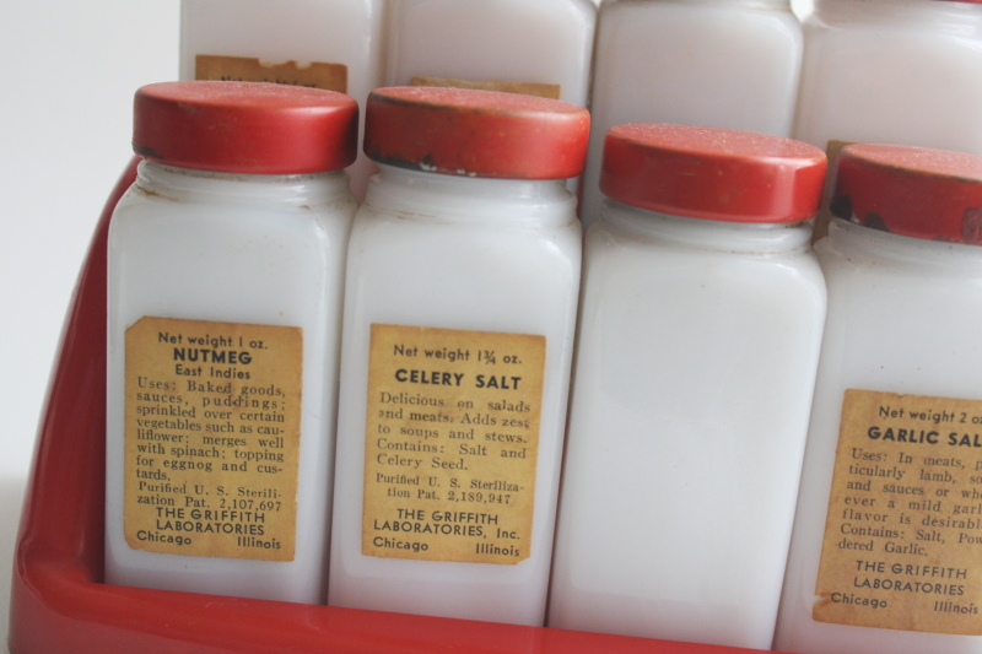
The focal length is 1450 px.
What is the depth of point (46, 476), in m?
0.302
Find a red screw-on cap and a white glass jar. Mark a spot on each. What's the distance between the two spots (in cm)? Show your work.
Red screw-on cap: pixel (713, 173), depth ≈ 26.9 cm
White glass jar: pixel (458, 356), depth ≈ 28.2 cm
Gap in the image plane ≈ 5.9 cm
Depth gap = 28.2 - 26.9 = 1.3 cm
Straight-line distance = sqrt(gap in the image plane^2 + depth gap^2) = sqrt(5.9^2 + 1.3^2) = 6.0 cm
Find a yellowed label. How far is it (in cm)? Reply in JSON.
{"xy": [211, 437], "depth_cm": 28.8}
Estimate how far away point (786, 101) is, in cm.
30.9
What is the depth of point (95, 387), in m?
0.308
